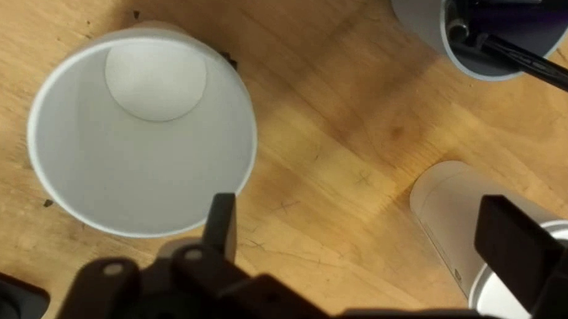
Input: Could you estimate how far the spot at pixel [477, 124] is from the camera?
A: 26.1 inches
B: 14.0 inches
Output: B
Input: Which has the larger depth value, the spot at pixel [523, 127] or the spot at pixel [128, 128]?
A: the spot at pixel [523, 127]
B: the spot at pixel [128, 128]
Output: A
Input: How far is the spot at pixel [41, 19] from me, looking through this camera?
A: 10.1 inches
B: 6.1 inches
C: 16.6 inches
Output: A
